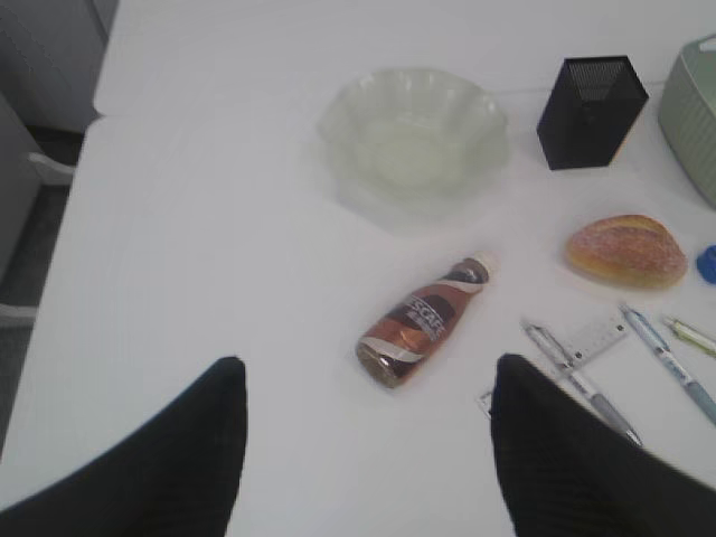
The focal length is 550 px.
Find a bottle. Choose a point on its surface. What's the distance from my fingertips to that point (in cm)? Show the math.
Where the fingertips would meet: pixel (369, 395), depth ≈ 12.0 cm
Bottle: pixel (411, 332), depth ≈ 48.3 cm
Ahead = object depth − fingertip depth = 48.3 − 12.0 = 36.3 cm
Right of the fingertips ≈ 4.3 cm
Down from the fingertips ≈ 4.1 cm
Distance = √(ahead² + right² + down²) = √(36.3² + 4.3² + 4.1²) = 36.8 cm
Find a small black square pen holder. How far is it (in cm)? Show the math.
Position in the image: (575, 133)
Opposite edges: (550, 97), (629, 129)
Size in pixels = √((629 − 550)² + (129 − 97)²) = 85 px
Physical size ≈ 9.1 cm
Depth = focal length × physical size ÷ size in pixels = 550 × 9.1 ÷ 85 = 58.9 cm
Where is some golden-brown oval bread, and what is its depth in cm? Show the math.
Position in the image: (624, 251)
Opposite edges: (627, 215), (627, 284)
Size in pixels = 284 − 215 = 69 px
Physical size ≈ 6.9 cm
Depth = focal length × physical size ÷ size in pixels = 550 × 6.9 ÷ 69 = 55.0 cm
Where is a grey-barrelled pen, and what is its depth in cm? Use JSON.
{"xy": [538, 332], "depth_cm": 54.0}
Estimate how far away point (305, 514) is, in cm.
46.1
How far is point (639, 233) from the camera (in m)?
0.537
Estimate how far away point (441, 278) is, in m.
0.536
